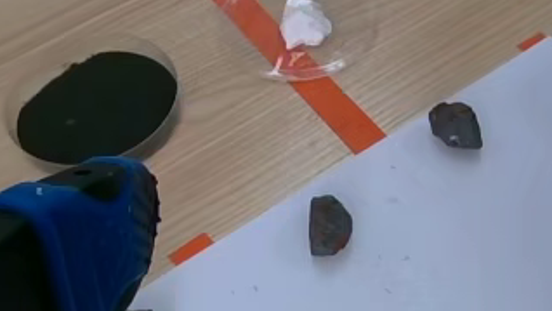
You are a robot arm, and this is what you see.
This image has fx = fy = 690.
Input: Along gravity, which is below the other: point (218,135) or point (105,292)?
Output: point (218,135)
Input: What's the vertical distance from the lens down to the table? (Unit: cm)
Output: 27cm
